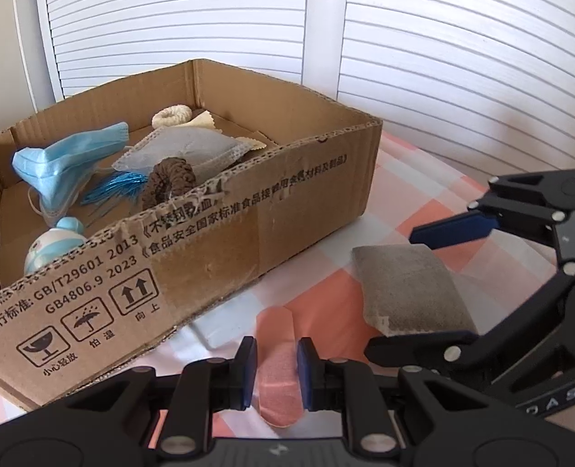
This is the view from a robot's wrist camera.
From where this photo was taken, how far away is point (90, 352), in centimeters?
12.8 cm.
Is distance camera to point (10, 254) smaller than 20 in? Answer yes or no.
Yes.
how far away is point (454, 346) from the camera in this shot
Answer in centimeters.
11.3 cm.
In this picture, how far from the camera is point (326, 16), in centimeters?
35.5 cm.
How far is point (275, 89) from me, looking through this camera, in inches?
10.0 in.
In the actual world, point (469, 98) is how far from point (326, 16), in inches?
7.8 in.
